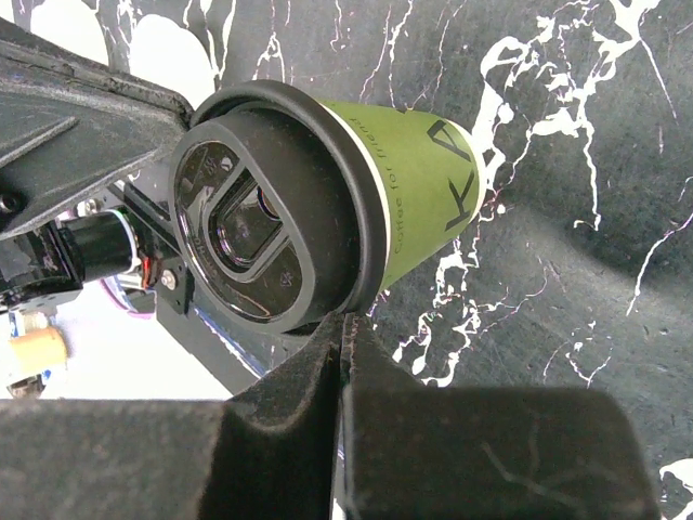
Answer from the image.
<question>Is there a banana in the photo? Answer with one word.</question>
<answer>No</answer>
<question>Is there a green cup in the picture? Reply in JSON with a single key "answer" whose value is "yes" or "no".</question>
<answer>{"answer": "yes"}</answer>
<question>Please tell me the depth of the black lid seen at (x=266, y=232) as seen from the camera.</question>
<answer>14.9 centimeters</answer>
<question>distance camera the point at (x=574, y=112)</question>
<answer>18.9 centimeters</answer>
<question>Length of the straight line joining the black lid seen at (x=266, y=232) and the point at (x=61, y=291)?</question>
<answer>33.9 centimeters</answer>
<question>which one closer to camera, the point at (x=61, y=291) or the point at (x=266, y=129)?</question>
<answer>the point at (x=266, y=129)</answer>
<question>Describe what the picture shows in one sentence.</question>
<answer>A green paper coffee cup with a black lid lies by the dark jaws of a gripper, over a black surface with white marble-like veins.</answer>
